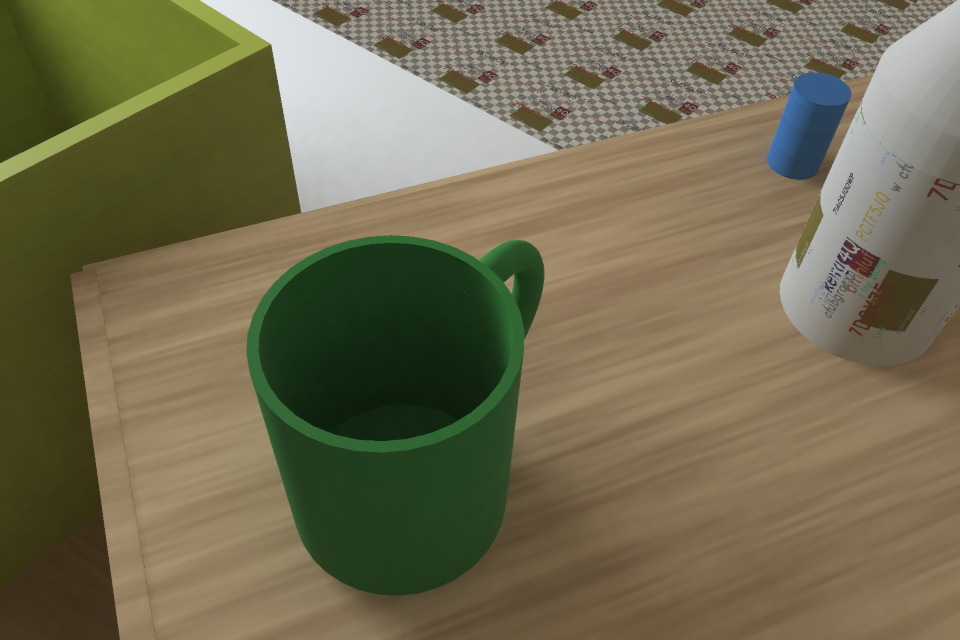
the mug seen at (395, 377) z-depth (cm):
29
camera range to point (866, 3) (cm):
251
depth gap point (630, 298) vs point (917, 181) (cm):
8
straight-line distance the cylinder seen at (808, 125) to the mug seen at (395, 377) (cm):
22
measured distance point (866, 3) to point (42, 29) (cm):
254
